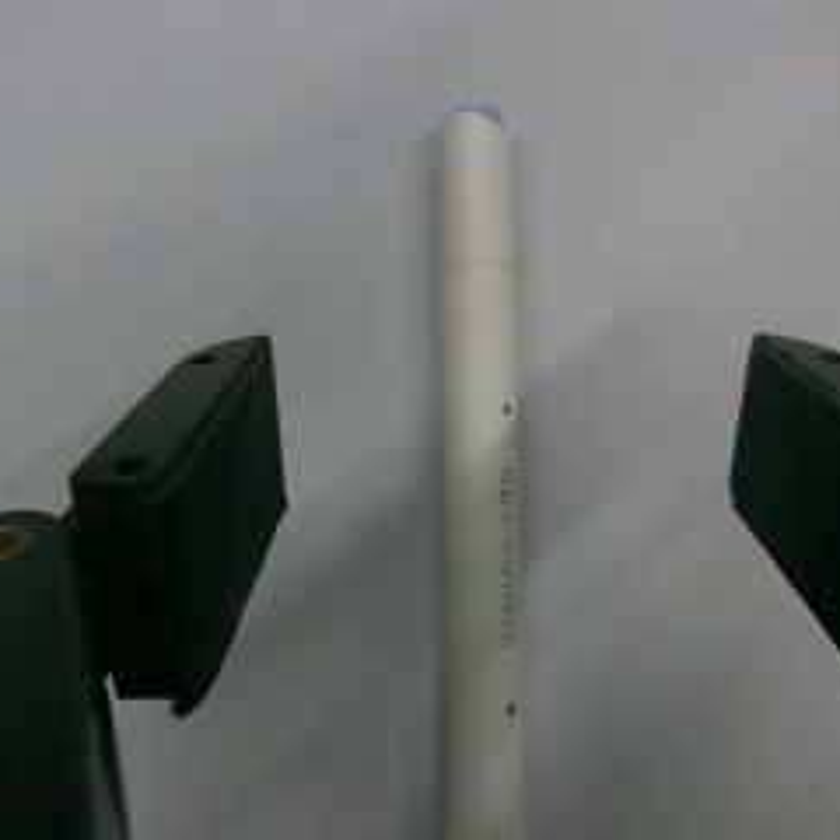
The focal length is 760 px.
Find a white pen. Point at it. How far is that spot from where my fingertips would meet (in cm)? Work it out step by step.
Where the fingertips would meet: at (526, 434), depth ≈ 11.2 cm
White pen: at (477, 204), depth ≈ 13.3 cm
Ahead = object depth − fingertip depth = 13.3 − 11.2 = 2.1 cm
Right of the fingertips ≈ -0.7 cm
Down from the fingertips ≈ -4.0 cm
Total distance = √(ahead² + right² + down²) = √(2.1² + (-0.7)² + (-4.0)²) = 4.6 cm
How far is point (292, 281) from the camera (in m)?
0.143
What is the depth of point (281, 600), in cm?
13.7
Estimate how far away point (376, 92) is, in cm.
14.7
